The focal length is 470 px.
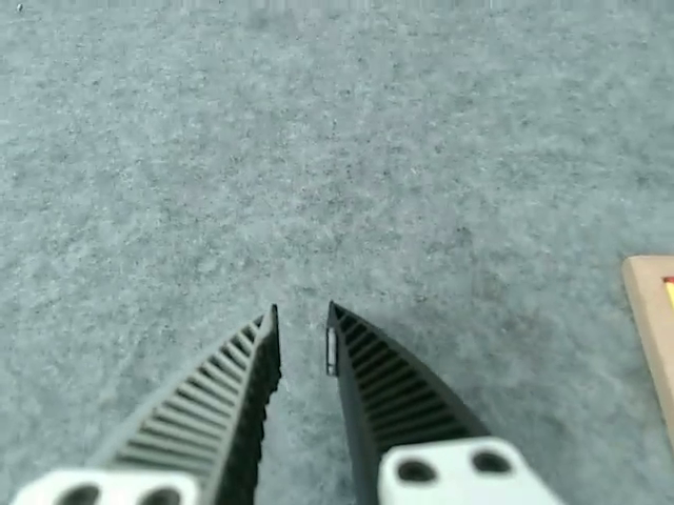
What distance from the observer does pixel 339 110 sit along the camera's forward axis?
0.867 feet

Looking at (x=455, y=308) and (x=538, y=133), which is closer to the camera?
(x=455, y=308)

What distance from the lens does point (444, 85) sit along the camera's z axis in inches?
10.63

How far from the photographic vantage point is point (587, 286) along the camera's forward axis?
0.193m

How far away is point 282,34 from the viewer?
0.312 meters

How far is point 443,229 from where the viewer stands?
213 mm

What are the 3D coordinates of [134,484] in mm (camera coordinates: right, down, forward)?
(-30, 35, 71)

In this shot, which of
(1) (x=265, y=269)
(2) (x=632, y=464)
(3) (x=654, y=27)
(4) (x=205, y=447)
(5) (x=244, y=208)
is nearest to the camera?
(4) (x=205, y=447)

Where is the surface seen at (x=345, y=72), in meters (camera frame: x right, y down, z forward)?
(0.006, -0.106, 0.284)

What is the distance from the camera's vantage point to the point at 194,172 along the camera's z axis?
245mm

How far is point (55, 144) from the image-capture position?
0.264m

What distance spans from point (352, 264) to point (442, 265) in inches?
1.52

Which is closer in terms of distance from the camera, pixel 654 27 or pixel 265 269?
pixel 265 269

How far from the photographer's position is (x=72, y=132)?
0.269 m

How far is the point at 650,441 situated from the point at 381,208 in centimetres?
13.4

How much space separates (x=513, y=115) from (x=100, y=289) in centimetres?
22.0

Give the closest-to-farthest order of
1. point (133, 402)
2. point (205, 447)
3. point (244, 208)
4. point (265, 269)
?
point (205, 447)
point (133, 402)
point (265, 269)
point (244, 208)

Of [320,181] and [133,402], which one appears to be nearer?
[133,402]

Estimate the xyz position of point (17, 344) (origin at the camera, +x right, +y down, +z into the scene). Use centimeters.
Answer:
(-13.1, 3.9, 19.5)

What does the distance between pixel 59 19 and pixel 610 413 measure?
411mm

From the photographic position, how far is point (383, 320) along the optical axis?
0.190 metres

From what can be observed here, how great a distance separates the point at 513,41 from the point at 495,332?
19.6 centimetres

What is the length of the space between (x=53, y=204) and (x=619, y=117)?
291mm
